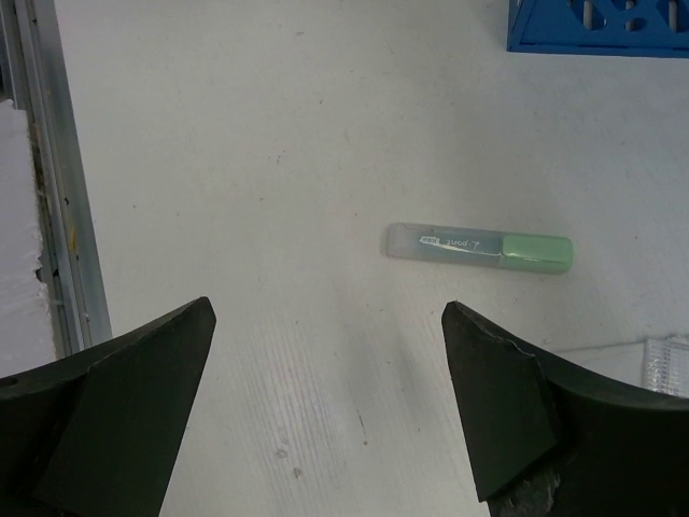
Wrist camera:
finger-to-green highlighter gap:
6.2 inches.
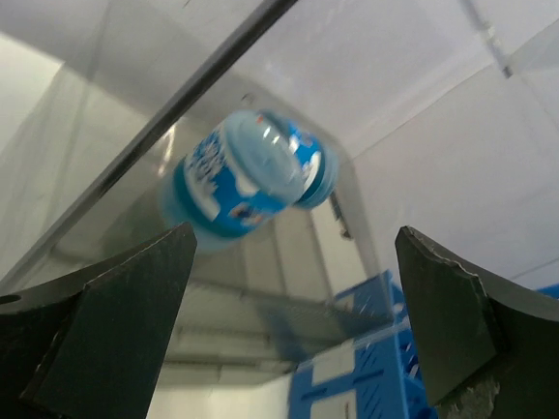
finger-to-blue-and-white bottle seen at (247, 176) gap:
3.0 inches.
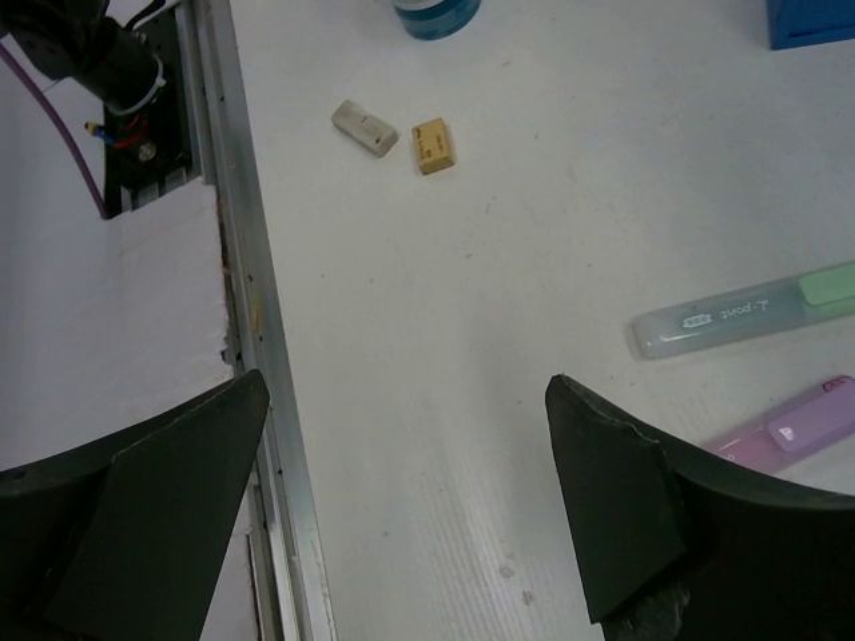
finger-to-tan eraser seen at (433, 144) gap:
9.3 inches.
